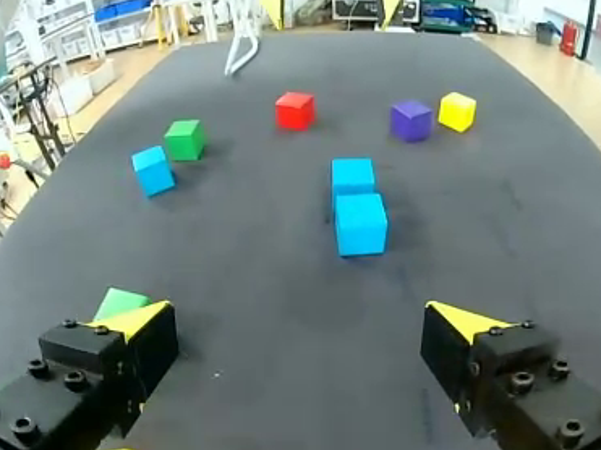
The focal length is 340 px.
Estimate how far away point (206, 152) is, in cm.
33.9
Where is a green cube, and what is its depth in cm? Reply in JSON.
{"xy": [183, 141], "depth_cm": 31.6}
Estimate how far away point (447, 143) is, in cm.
32.9
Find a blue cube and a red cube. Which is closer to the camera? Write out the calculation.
Blue cube: at (360, 219), depth ≈ 21.3 cm
Red cube: at (295, 109), depth ≈ 34.5 cm
Depths: 21.3 < 34.5
Closer: blue cube
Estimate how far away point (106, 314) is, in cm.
15.7
